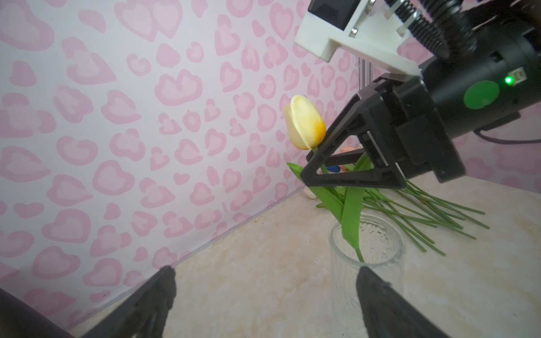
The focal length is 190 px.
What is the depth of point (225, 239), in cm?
51.5
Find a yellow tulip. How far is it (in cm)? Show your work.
Location: (304, 122)
Opposite edges: (286, 126), (321, 118)
Apparent span = sqrt((321 - 286)^2 + (126 - 118)^2) = 36 px
Physical span ≈ 3.1 cm
Depth = focal length * physical span / apparent span = 190 * 3.1 / 36 = 16.4 cm
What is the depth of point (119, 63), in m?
0.365
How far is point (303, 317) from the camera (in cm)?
31.7
